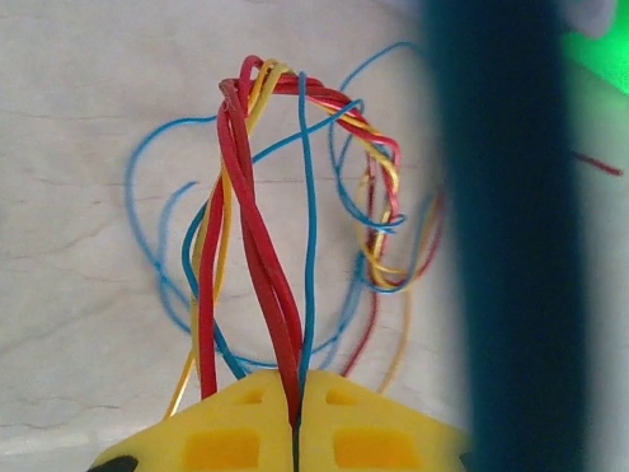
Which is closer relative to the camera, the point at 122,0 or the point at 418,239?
the point at 122,0

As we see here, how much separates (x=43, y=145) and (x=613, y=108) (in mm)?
429

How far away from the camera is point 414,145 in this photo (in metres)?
0.283

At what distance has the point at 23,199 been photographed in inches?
6.69

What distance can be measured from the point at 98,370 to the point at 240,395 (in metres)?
0.134

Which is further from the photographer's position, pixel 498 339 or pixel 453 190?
pixel 498 339

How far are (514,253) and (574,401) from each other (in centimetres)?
16.1

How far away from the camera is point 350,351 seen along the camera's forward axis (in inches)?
10.59

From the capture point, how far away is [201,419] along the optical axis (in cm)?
7.4

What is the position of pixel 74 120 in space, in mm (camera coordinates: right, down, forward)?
(-88, -42, 177)

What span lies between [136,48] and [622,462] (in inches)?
21.41

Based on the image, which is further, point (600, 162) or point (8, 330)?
point (600, 162)

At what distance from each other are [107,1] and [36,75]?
39 millimetres

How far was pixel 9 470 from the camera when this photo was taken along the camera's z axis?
0.580ft

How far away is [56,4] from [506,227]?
291 millimetres

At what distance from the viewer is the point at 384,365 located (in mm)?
285

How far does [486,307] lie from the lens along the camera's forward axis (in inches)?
13.26

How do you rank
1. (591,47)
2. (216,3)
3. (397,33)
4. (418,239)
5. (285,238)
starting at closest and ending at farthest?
(216,3)
(285,238)
(397,33)
(418,239)
(591,47)

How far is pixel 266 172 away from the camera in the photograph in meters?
0.227

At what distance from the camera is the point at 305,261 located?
243 mm

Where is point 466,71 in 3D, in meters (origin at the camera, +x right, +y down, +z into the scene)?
(0.093, -0.100, 0.303)

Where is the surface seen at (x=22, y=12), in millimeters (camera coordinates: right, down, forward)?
(-101, -77, 163)

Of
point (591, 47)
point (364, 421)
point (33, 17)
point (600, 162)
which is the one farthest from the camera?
point (600, 162)
